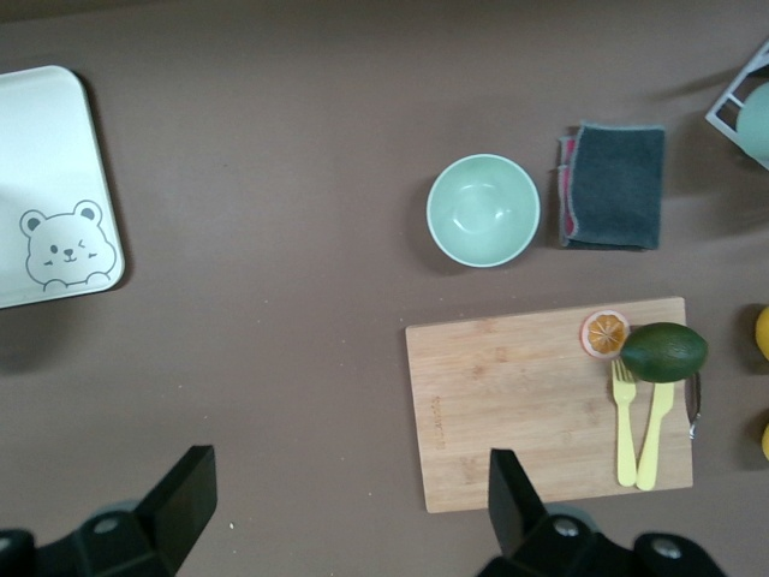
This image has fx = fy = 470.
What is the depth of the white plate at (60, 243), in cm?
55.8
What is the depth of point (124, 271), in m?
0.57
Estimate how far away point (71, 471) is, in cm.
60.4
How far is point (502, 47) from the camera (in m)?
0.53
